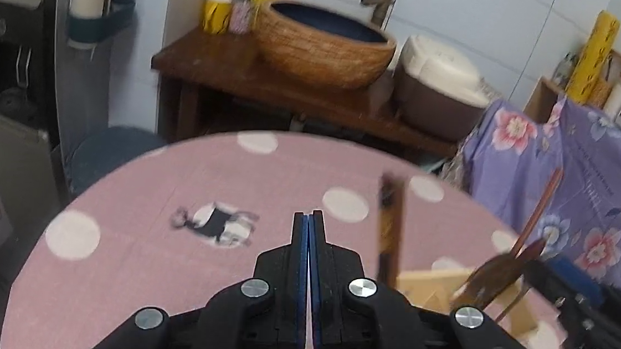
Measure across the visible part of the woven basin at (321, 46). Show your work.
Real span ≈ 34.4 cm
Opposite edges: (255, 24), (384, 69)
Apparent span = √((384 - 255)² + (69 - 24)²) = 137 px
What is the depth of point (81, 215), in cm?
33.5
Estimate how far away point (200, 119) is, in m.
0.882
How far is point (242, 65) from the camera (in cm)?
83.7
